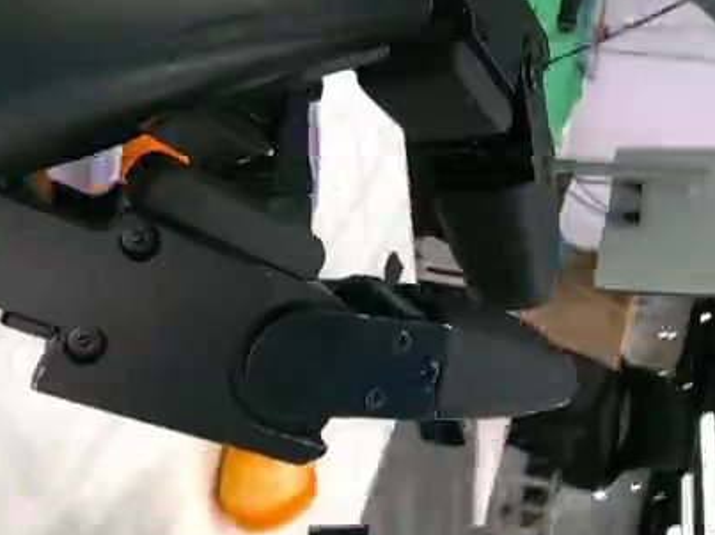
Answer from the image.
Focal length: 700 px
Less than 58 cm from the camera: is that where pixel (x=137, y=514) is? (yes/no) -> yes
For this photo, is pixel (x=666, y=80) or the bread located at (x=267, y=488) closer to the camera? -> the bread located at (x=267, y=488)
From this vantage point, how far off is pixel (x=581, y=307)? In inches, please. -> 52.6 in
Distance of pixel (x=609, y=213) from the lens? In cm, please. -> 135.5 cm
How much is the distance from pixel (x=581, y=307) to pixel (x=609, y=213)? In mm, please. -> 200 mm
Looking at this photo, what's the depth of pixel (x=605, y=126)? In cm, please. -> 198.2 cm
